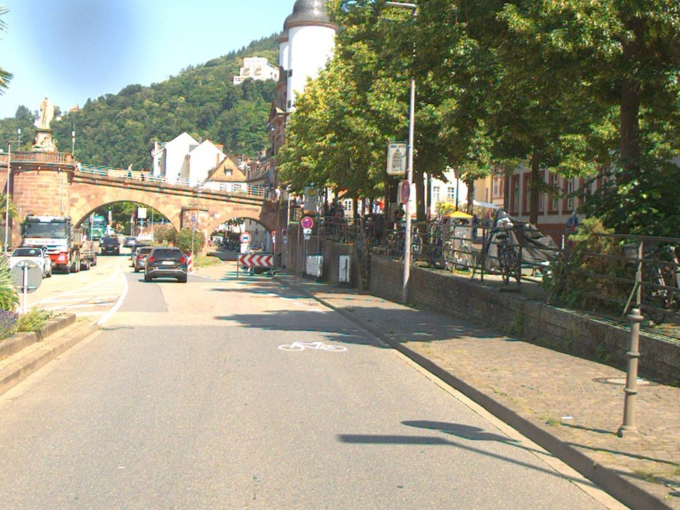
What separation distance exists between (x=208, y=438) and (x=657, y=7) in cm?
745

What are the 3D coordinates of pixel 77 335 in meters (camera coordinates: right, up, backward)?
(-3.96, -1.16, -15.05)

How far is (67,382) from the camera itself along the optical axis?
1078 centimetres

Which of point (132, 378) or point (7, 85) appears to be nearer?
point (7, 85)

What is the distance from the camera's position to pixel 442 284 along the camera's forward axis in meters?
22.2

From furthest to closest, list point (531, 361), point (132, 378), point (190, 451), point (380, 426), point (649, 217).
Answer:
point (649, 217), point (531, 361), point (132, 378), point (380, 426), point (190, 451)

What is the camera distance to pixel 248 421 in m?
8.45

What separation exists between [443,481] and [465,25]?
9544mm

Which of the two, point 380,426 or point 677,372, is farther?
point 677,372

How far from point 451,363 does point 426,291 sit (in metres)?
11.5

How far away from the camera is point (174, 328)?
17974mm

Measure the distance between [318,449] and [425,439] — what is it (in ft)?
3.25

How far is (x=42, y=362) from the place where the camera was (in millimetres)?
11847

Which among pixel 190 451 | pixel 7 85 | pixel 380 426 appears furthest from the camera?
pixel 7 85

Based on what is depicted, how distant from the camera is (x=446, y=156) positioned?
3056 cm

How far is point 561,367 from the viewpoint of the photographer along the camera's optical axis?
11.8 metres

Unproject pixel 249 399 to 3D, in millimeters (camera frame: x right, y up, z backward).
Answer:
(-853, -1302, -9476)

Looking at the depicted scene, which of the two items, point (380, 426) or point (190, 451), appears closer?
point (190, 451)

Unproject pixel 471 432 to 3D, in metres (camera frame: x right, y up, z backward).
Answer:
(1.05, -1.37, -8.25)

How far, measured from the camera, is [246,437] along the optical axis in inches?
305

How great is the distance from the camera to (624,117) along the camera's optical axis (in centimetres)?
1509

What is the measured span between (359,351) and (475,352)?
1.81 metres

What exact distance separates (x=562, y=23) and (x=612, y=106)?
11.9 ft
